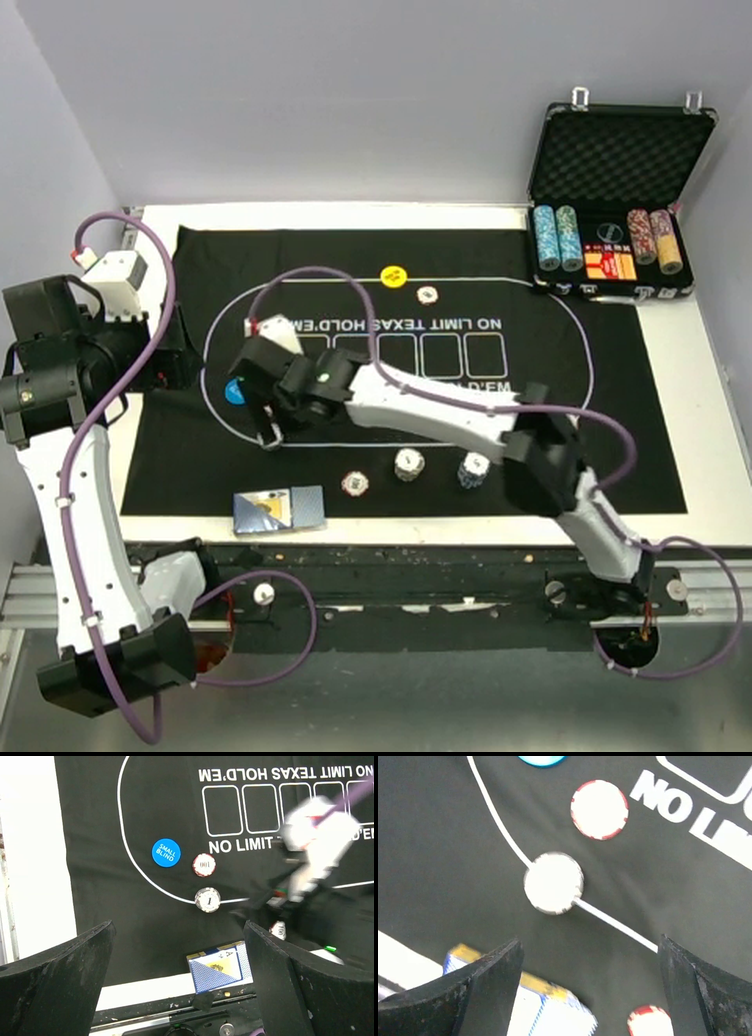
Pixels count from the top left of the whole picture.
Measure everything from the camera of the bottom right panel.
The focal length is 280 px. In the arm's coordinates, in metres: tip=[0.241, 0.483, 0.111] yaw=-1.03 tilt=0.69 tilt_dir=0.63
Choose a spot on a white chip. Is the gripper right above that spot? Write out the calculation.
White chip: at (553, 883)
Where the gripper would land: (602, 913)
Error right in the image: about -0.034 m
Error up in the image: about 0.027 m
Image right, in the arm's axes = (cos(yaw), sin(yaw)) = (cos(-1.03), sin(-1.03)) = (0.515, -0.857)
Image up, in the arm's axes = (-sin(yaw), cos(yaw)) = (0.857, 0.515)
Move = error right * image right + error up * image up = -0.034 * (0.515, -0.857) + 0.027 * (0.857, 0.515) = (0.006, 0.043) m
Target = tip + move = (0.241, 0.483) + (0.006, 0.043) = (0.247, 0.526) m
Length of the move = sqrt(0.006^2 + 0.043^2) = 0.043 m
Lined up (within 0.02 m)? 0.043 >= 0.02, so no
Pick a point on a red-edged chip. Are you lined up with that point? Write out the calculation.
Red-edged chip: at (599, 810)
Where the gripper would land: (602, 913)
Error right in the image: about 0.000 m
Error up in the image: about 0.080 m
Image right, in the arm's axes = (cos(yaw), sin(yaw)) = (cos(-1.03), sin(-1.03)) = (0.515, -0.857)
Image up, in the arm's axes = (-sin(yaw), cos(yaw)) = (0.857, 0.515)
Move = error right * image right + error up * image up = 0.000 * (0.515, -0.857) + 0.080 * (0.857, 0.515) = (0.069, 0.041) m
Target = tip + move = (0.241, 0.483) + (0.069, 0.041) = (0.310, 0.524) m
Length of the move = sqrt(0.069^2 + 0.041^2) = 0.080 m
Lined up (within 0.02 m)? 0.080 >= 0.02, so no
